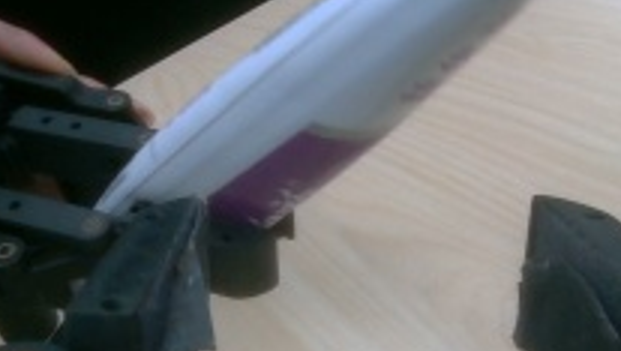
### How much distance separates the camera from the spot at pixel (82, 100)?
0.201 m.

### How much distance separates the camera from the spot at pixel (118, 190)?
0.166 m.

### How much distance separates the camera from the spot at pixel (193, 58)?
0.521 m.

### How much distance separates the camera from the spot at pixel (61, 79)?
0.205 m.

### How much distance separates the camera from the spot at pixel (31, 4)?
1.041 m.

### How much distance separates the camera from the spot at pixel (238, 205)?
0.154 m.

